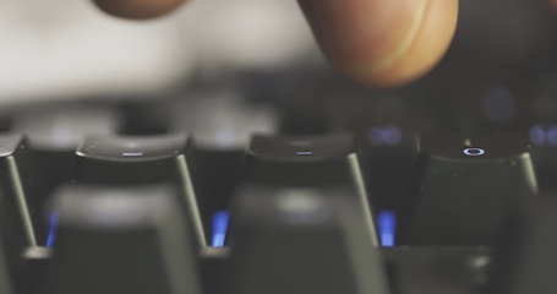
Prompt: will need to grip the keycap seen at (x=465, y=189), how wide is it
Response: 18mm

